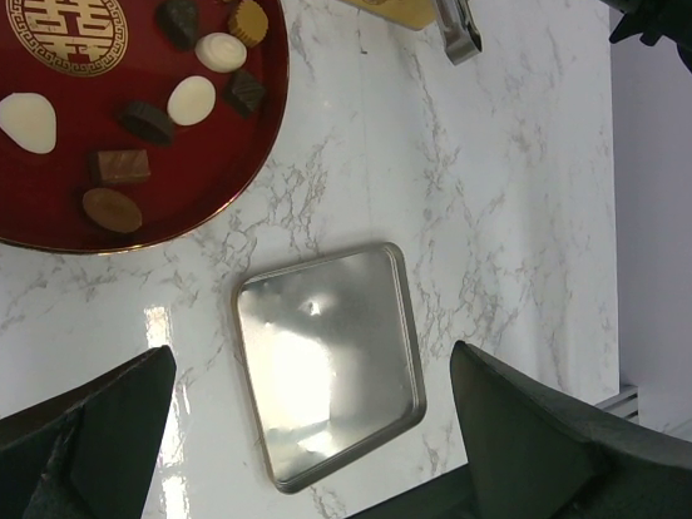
Input: To slide the red dish at [10, 194] away from the centre of the photo, which side of it should you push on, right or left?
Output: right
Input: To describe the grey square tray at [327, 330] compared to the chocolate at [113, 167] in real life, which word is accurate, smaller or bigger?
Output: bigger
Input: Placing ten identical items end to end, which would make the longer row: ten of the grey square tray at [327, 330] or the chocolate at [113, 167]?
Output: the grey square tray
